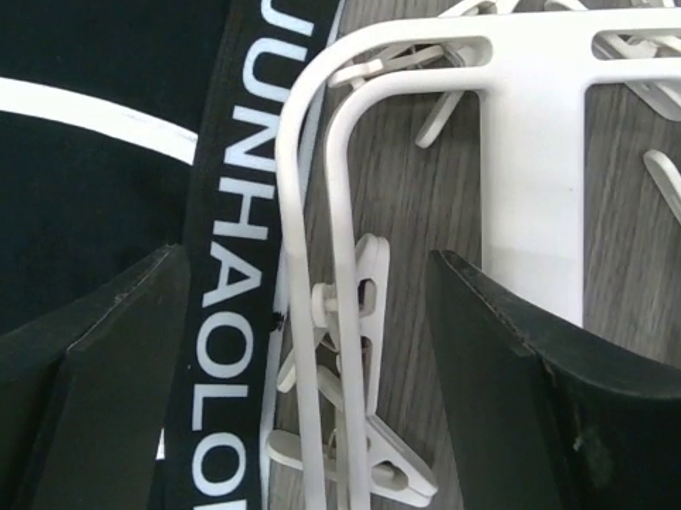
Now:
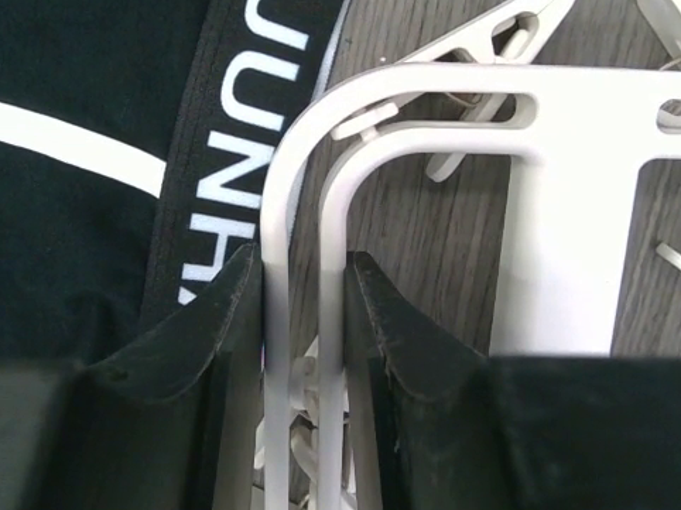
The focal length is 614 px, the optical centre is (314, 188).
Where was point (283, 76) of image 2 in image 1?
[294, 58]
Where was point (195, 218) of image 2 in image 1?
[223, 181]
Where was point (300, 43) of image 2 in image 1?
[307, 30]
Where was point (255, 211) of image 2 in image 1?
[272, 173]
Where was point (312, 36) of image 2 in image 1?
[317, 24]
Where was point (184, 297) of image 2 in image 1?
[216, 250]
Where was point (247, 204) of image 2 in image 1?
[266, 168]
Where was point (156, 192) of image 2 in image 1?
[189, 160]
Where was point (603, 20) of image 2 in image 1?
hidden
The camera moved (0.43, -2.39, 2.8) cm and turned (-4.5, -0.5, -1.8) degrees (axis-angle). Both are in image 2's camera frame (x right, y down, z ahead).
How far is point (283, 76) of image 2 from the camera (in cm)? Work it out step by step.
Same point in image 1: (294, 58)
Lens distortion: small
Corrected for the turn = (294, 58) rotated by (4.5, 0.5, 1.8) degrees = (304, 6)
Disparity in y = 6 - 76 = -70 px
Pixels from centre = 6 - 188 = -182 px
Depth = (focal length * move down - pixels from centre * move ahead) / disparity = (614 * (-2.39) - (-182) * 2.8) / (-70) = (-1467.46 - (-509.6)) / (-70) = -957.86 / (-70) = 13.7 cm
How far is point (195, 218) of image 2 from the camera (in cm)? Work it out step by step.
Same point in image 1: (223, 181)
Lens distortion: small
Corrected for the turn = (223, 181) rotated by (4.5, 0.5, 1.8) degrees = (229, 130)
Disparity in y = 130 - 218 = -88 px
Pixels from centre = 130 - 188 = -58 px
Depth = (focal length * move down - pixels from centre * move ahead) / disparity = (614 * (-2.39) - (-58) * 2.8) / (-88) = (-1467.46 - (-162.4)) / (-88) = -1305.06 / (-88) = 14.8 cm
